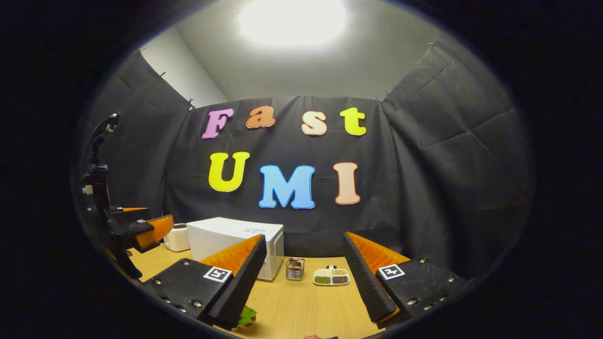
Does the spot at pixel (250, 120) fall at a range of less than 260 centimeters from the camera? (yes/no) yes
Tell me which of the spot at pixel (325, 84) and the spot at pixel (206, 199) sits nearer to the lens. spot at pixel (206, 199)
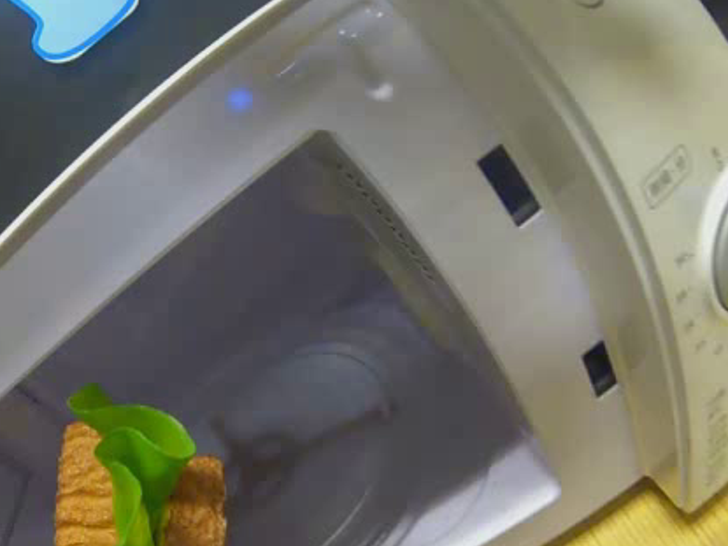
Does the spot at pixel (193, 13) fall at a range of less than 71 centimeters from the camera? (yes/no) yes
Tell me which of the spot at pixel (178, 39) and the spot at pixel (92, 295) sits nearer to the lens. spot at pixel (92, 295)
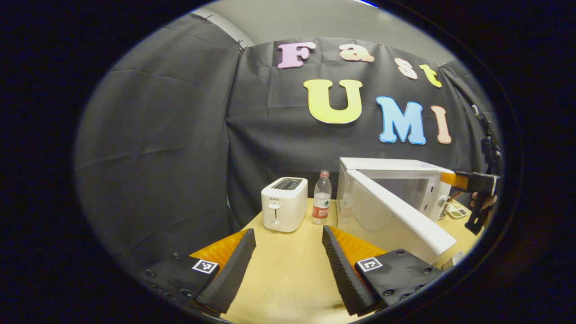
Does the spot at pixel (256, 146) fall at a range of less than 63 centimeters from the camera? (yes/no) no
